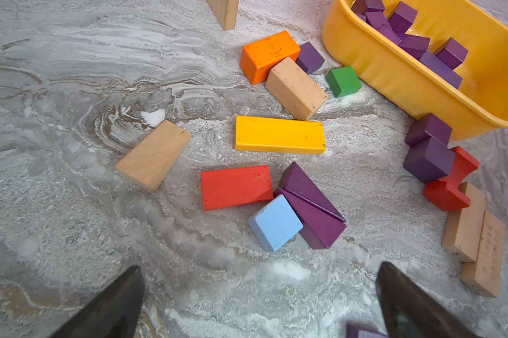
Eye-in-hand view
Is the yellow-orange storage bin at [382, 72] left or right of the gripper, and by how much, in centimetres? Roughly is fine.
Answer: 14 cm right
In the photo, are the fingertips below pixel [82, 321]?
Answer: no
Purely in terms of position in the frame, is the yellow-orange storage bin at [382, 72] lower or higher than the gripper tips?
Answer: higher
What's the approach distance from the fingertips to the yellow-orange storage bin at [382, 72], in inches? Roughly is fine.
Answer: 8 in
